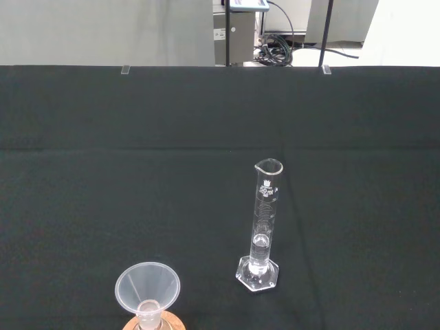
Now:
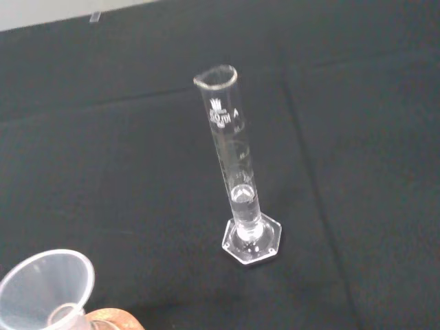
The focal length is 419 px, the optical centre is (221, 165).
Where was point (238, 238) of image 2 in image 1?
[248, 271]
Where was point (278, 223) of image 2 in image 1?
[277, 265]
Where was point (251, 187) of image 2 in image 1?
[268, 237]
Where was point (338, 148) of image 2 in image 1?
[320, 215]
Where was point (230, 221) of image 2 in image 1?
[242, 258]
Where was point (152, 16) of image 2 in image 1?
[176, 80]
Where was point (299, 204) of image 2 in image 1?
[291, 253]
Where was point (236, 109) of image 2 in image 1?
[277, 188]
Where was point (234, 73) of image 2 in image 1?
[281, 166]
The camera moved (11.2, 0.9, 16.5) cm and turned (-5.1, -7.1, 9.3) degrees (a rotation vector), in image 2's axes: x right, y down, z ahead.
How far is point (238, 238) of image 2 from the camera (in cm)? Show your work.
Match in image 1: (248, 271)
Lens distortion: small
Corrected for the turn = (248, 271) rotated by (5.1, 7.1, -9.3) degrees = (314, 224)
Disparity in x = 314 - 238 = 76 px
Pixels from centre = 314 - 221 = 93 px
Depth = (focal length · move right - pixels from centre · move ahead) / disparity = (419 · 11.2 - 93 · 16.5) / 76 = (4692.8 - 1534.5) / 76 = 3158.3 / 76 = 41.6 cm
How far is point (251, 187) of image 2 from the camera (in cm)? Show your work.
Match in image 1: (268, 237)
Lens distortion: small
Corrected for the turn = (268, 237) rotated by (5.1, 7.1, -9.3) degrees = (329, 188)
Disparity in x = 329 - 251 = 78 px
Pixels from centre = 329 - 221 = 108 px
Depth = (focal length · move right - pixels from centre · move ahead) / disparity = (419 · 11.2 - 108 · 16.5) / 78 = (4692.8 - 1782) / 78 = 2910.8 / 78 = 37.3 cm
